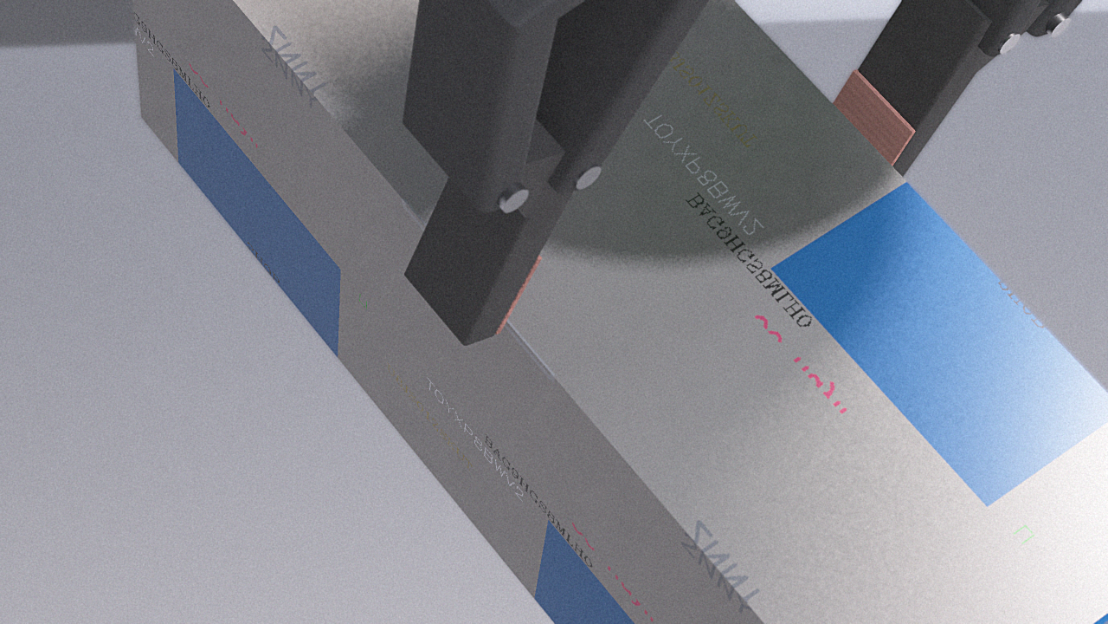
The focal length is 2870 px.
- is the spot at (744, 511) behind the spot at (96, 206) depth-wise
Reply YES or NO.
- NO
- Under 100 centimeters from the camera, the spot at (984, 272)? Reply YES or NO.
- YES
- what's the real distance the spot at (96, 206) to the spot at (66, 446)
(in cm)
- roughly 99.0 centimeters
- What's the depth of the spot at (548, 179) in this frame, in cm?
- The spot at (548, 179) sits about 41.5 centimeters away.
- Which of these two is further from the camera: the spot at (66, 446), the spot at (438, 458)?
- Farther: the spot at (66, 446)
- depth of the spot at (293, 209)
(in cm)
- I'd estimate 50.0 centimeters.
